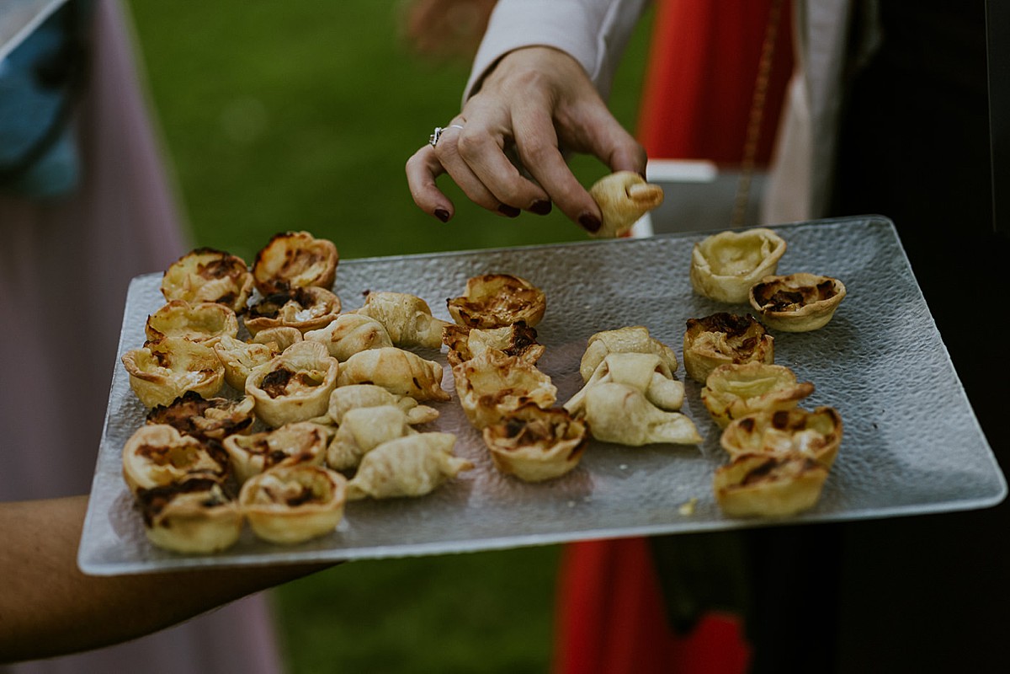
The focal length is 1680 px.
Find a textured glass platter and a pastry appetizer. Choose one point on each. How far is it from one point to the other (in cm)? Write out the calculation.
Textured glass platter: at (623, 486), depth ≈ 75.5 cm
Pastry appetizer: at (407, 467), depth ≈ 74.2 cm
Offset across the image ≈ 9.7 cm
Depth offset = 75.5 − 74.2 = 1.3 cm
Total distance = √(offset across the image² + depth offset²) = √(9.7² + 1.3²) = 9.8 cm
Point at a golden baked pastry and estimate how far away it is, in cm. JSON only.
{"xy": [787, 434], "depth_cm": 76.2}
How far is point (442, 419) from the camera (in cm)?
81.2
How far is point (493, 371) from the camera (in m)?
0.810
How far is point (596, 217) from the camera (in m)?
0.860
